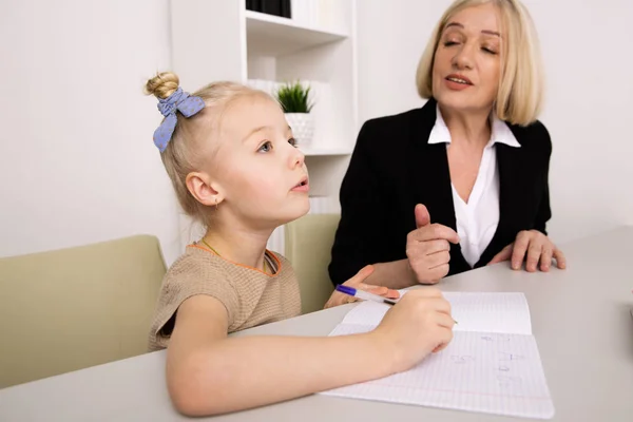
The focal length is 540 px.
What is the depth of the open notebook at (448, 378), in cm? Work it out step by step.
Edge pixels: (330, 334), (539, 355)
Real size ≈ 22.6 cm
Size in the image = √((539 − 330)² + (355 − 334)²) = 210 px
Depth = focal length × real size ÷ size in the image = 540 × 22.6 ÷ 210 = 58.1 cm
